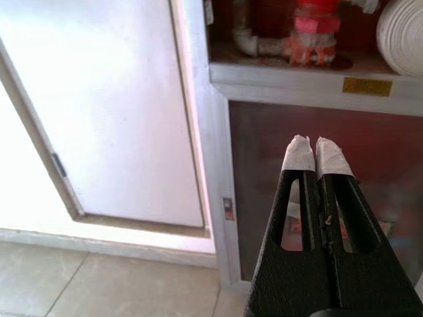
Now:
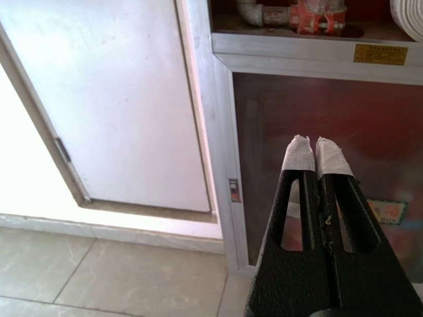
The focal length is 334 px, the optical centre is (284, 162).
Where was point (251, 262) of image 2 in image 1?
[243, 277]
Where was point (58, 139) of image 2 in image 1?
[54, 155]
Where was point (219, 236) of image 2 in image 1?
[212, 250]
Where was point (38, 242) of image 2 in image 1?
[30, 256]
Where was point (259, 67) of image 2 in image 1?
[253, 95]
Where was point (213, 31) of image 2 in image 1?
[210, 61]
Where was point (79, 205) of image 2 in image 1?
[73, 219]
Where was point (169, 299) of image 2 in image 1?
[162, 314]
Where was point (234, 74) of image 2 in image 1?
[230, 101]
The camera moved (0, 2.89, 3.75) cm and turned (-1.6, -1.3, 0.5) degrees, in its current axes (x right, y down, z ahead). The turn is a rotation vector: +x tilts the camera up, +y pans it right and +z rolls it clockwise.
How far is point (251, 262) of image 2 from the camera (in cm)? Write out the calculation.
Match in image 1: (243, 277)
Lens distortion: small
Corrected for the turn = (243, 277) rotated by (1.6, 1.3, -0.5) degrees = (252, 267)
Parallax in y = 267 - 262 = 5 px, too small to triangulate
Estimated depth ≈ 110.8 cm
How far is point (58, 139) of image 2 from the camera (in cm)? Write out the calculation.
Match in image 1: (54, 155)
Lens distortion: small
Corrected for the turn = (54, 155) rotated by (1.6, 1.3, -0.5) degrees = (65, 148)
Parallax in y = 148 - 139 = 9 px, too small to triangulate
Estimated depth ≈ 115.4 cm
